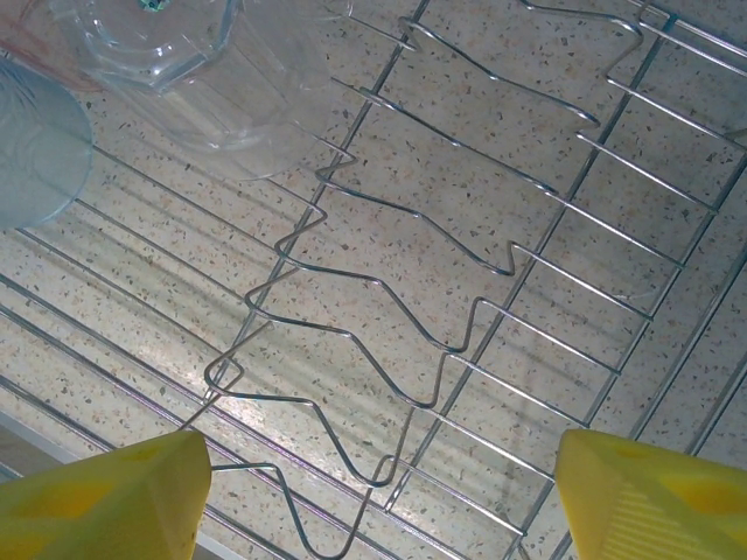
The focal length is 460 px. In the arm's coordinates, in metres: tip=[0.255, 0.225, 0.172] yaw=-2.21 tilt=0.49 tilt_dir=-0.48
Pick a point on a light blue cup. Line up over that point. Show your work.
Light blue cup: at (44, 128)
Going straight down, the gripper lands at: (405, 354)
Offset right in the image ≈ -0.165 m
Offset up in the image ≈ 0.113 m
Image right, in the arm's axes = (cos(yaw), sin(yaw)) = (cos(-2.21), sin(-2.21)) = (-0.597, -0.803)
Image up, in the arm's axes = (-sin(yaw), cos(yaw)) = (0.803, -0.597)
Move = offset right * image right + offset up * image up = -0.165 * (-0.597, -0.803) + 0.113 * (0.803, -0.597) = (0.189, 0.065) m
New position = tip + move = (0.255, 0.225) + (0.189, 0.065) = (0.444, 0.290) m
Length of the move = sqrt(0.189^2 + 0.065^2) = 0.200 m
Lined up already (within 0.02 m)? 0.200 >= 0.02, so no
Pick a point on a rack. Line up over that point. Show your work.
Rack: at (206, 391)
Going straight down, the gripper lands at: (405, 354)
Offset right in the image ≈ -0.116 m
Offset up in the image ≈ -0.022 m
Image right, in the arm's axes = (cos(yaw), sin(yaw)) = (cos(-2.21), sin(-2.21)) = (-0.597, -0.803)
Image up, in the arm's axes = (-sin(yaw), cos(yaw)) = (0.803, -0.597)
Move = offset right * image right + offset up * image up = -0.116 * (-0.597, -0.803) + (-0.022) * (0.803, -0.597) = (0.052, 0.106) m
New position = tip + move = (0.255, 0.225) + (0.052, 0.106) = (0.307, 0.331) m
Length of the move = sqrt(0.052^2 + 0.106^2) = 0.118 m
Lined up already (within 0.02 m)? 0.118 >= 0.02, so no
